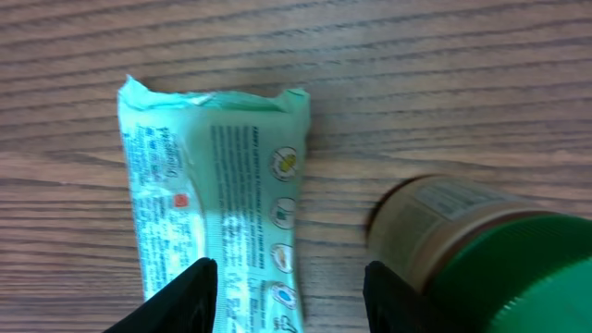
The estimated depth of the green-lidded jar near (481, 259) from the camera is 7 cm.
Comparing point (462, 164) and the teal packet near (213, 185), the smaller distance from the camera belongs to the teal packet near (213, 185).
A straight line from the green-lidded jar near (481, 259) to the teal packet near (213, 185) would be 9 cm long.
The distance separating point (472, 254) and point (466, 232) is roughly 1 cm.
